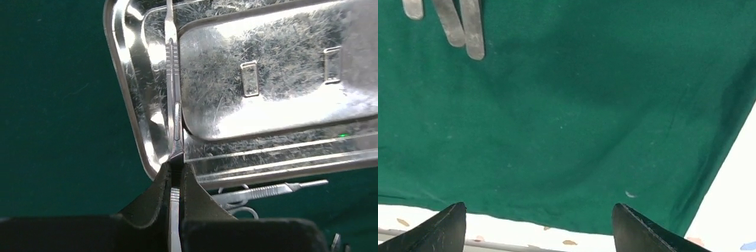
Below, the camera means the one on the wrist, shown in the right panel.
(1) How far is it from the fingertips to the tweezers at [446, 4]?
Solution: 115 mm
